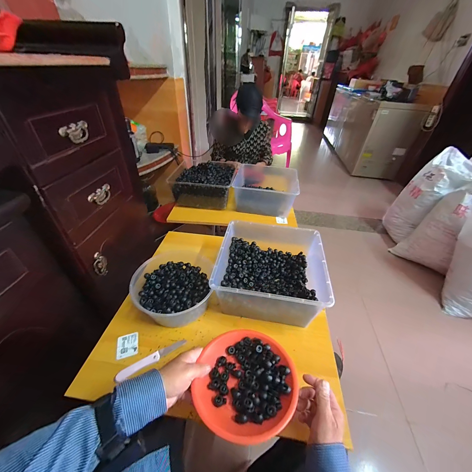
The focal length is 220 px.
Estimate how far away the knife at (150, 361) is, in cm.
53.6
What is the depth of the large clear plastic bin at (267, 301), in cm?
68.3
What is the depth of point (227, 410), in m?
0.407
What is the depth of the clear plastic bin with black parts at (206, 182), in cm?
114.4
